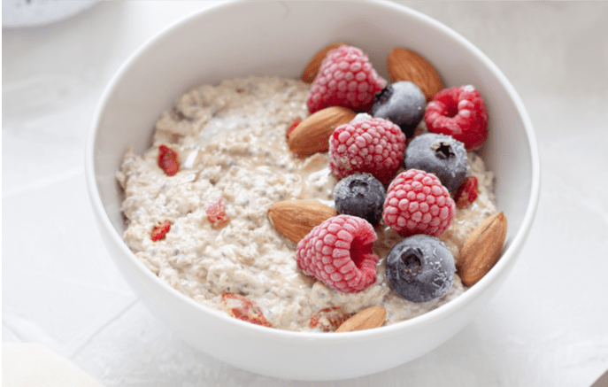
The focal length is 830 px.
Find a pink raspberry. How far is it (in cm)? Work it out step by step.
Position in the image: (340, 253)
Endpoints: (299, 242), (375, 264)
Size in pixels = sqrt((375 - 299)^2 + (264 - 242)^2) = 79 px
Actual size ≈ 2.0 cm
Depth = focal length * actual size / size in pixels = 830 * 2.0 / 79 = 21.0 cm
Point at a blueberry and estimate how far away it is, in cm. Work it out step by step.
Position in the image: (420, 268)
Endpoints: (387, 256), (453, 280)
Size in pixels = sqrt((453 - 387)^2 + (280 - 256)^2) = 70 px
Actual size ≈ 1.8 cm
Depth = focal length * actual size / size in pixels = 830 * 1.8 / 70 = 21.3 cm
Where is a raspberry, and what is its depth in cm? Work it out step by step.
Position in the image: (344, 81)
Endpoints: (306, 100), (373, 68)
Size in pixels = sqrt((373 - 306)^2 + (100 - 68)^2) = 74 px
Actual size ≈ 2.2 cm
Depth = focal length * actual size / size in pixels = 830 * 2.2 / 74 = 24.7 cm
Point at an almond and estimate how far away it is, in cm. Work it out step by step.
Position in the image: (482, 249)
Endpoints: (463, 282), (502, 212)
Size in pixels = sqrt((502 - 463)^2 + (282 - 212)^2) = 80 px
Actual size ≈ 2.1 cm
Depth = focal length * actual size / size in pixels = 830 * 2.1 / 80 = 21.8 cm
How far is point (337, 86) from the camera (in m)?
0.243
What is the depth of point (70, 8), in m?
0.307
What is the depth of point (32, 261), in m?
0.263
